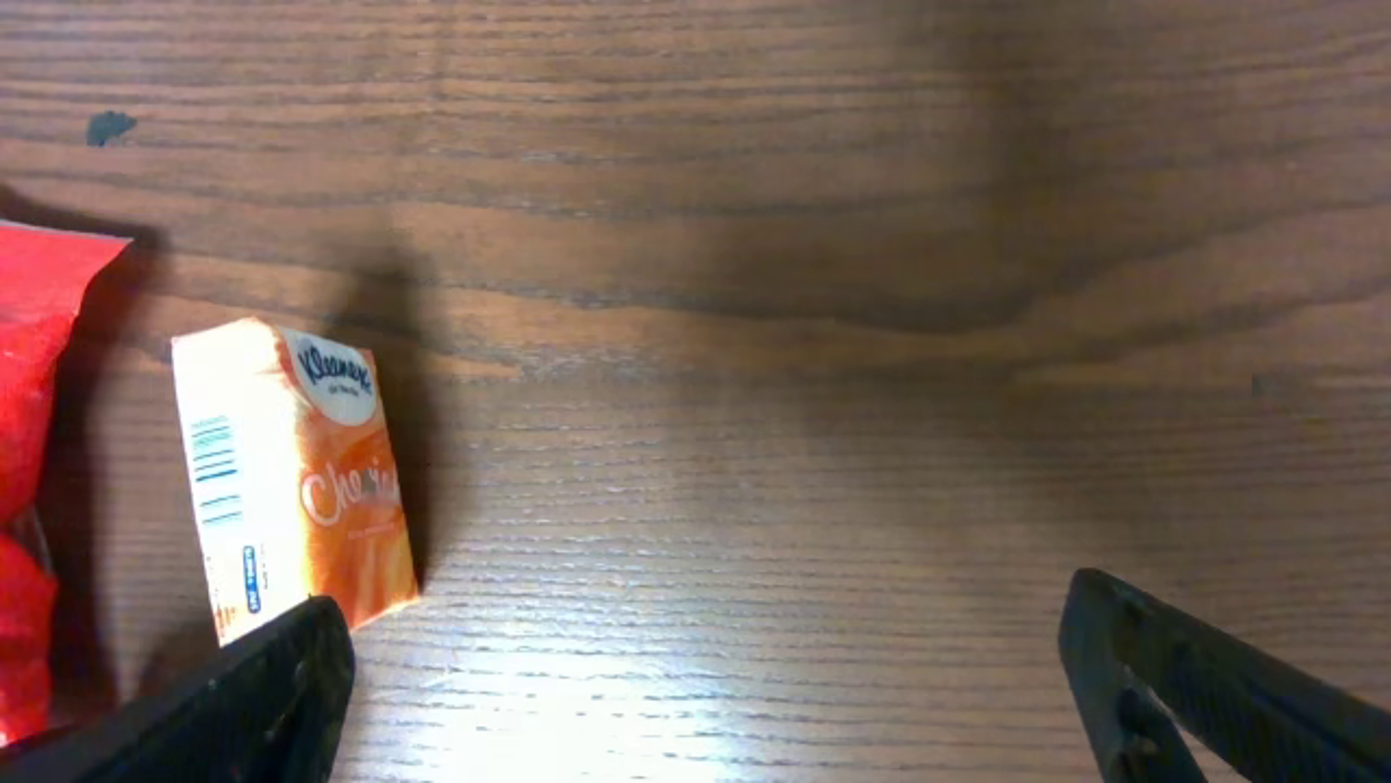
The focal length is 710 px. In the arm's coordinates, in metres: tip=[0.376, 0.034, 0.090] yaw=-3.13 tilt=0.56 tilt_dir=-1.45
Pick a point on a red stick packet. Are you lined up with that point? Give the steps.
Red stick packet: pixel (51, 259)
Where the gripper would land: (715, 563)
Gap right in the image ≈ -0.182 m
Gap up in the image ≈ 0.083 m
Image right, in the arm's axes = (cos(yaw), sin(yaw)) = (cos(-3.13), sin(-3.13)) = (-1.000, -0.012)
Image up, in the arm's axes = (-sin(yaw), cos(yaw)) = (0.012, -1.000)
Move = gap right × image right + gap up × image up = -0.182 × (-1.000, -0.012) + 0.083 × (0.012, -1.000) = (0.183, -0.081) m
Target = tip + move = (0.376, 0.034) + (0.183, -0.081) = (0.559, -0.047) m
Distance to move = √(0.183² + (-0.081)²) = 0.200 m
Lined up (within 0.02 m)? 0.200 ≥ 0.02, so no
